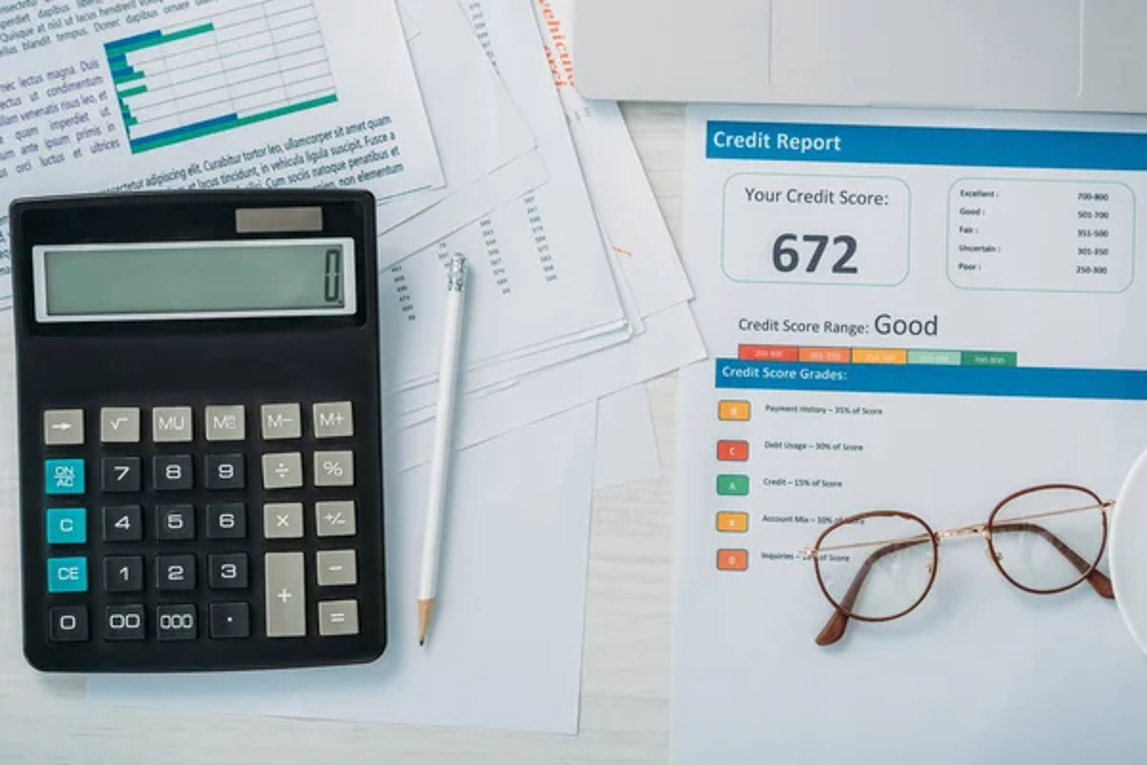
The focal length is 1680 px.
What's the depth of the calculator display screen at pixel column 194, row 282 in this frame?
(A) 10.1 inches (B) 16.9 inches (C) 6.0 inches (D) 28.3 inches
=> (D) 28.3 inches
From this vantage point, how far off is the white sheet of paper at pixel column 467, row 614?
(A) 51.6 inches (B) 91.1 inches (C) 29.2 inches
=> (C) 29.2 inches
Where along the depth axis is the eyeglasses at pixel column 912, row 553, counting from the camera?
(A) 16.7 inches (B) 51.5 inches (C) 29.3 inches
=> (C) 29.3 inches
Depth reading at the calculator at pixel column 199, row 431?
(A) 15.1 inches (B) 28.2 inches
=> (B) 28.2 inches
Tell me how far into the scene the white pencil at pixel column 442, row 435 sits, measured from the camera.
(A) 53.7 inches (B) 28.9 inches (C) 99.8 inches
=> (B) 28.9 inches
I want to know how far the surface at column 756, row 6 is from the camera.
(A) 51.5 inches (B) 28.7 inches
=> (B) 28.7 inches
